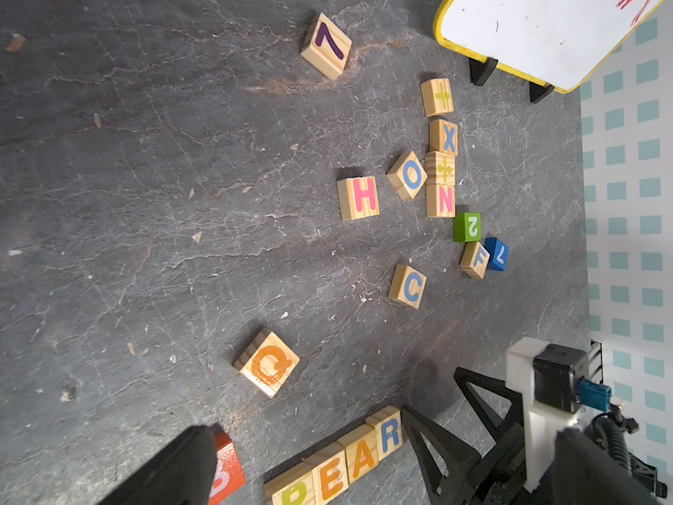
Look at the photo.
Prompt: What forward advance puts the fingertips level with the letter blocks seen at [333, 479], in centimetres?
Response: 9.7 cm.

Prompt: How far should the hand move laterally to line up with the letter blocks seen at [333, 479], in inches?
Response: 1.4 in to the left, roughly.

